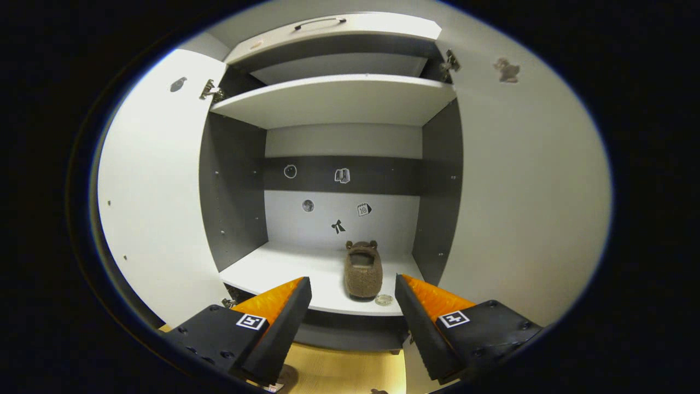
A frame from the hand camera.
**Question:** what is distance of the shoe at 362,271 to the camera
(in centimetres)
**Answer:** 30.2 cm

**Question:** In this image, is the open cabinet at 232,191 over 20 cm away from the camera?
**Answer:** yes

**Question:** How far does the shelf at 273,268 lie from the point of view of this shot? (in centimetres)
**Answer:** 39.9 cm

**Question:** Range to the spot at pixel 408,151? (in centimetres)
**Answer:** 48.0 cm

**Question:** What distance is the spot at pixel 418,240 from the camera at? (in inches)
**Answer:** 18.5 in

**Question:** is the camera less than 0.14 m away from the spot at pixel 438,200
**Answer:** no

